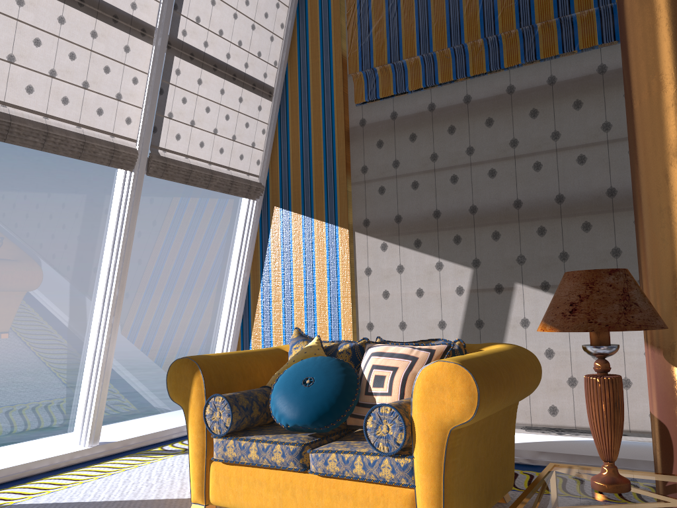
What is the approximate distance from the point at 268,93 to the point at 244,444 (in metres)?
3.60

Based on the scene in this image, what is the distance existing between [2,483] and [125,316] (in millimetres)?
24807

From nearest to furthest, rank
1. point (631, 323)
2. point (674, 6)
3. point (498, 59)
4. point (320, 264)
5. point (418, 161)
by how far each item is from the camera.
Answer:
point (631, 323) → point (674, 6) → point (498, 59) → point (418, 161) → point (320, 264)

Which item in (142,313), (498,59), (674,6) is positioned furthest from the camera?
(142,313)

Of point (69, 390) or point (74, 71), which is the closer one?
point (74, 71)

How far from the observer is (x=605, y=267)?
4.13m

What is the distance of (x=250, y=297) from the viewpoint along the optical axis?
5.71 meters

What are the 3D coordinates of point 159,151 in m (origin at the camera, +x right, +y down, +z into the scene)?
(-1.50, -0.85, 4.58)

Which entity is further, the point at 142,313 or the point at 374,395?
the point at 142,313

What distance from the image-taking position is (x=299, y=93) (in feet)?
18.2

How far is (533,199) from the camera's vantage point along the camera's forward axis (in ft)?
14.5

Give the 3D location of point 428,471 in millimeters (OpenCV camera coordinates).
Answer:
(317, 870, 2412)

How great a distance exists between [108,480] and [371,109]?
3.55 meters

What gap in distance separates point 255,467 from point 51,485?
5.52 feet

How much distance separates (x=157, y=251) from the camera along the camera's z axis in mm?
28442

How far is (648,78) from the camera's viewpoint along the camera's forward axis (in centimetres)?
246

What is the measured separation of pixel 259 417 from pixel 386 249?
2.23m

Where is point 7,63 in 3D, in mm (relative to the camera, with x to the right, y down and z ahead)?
(-2070, -1183, 3533)

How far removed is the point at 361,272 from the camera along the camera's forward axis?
513cm

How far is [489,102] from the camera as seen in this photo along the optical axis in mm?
4638

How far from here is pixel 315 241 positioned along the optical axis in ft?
17.6

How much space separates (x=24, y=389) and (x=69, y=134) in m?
24.3

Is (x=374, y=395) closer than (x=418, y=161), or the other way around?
(x=374, y=395)
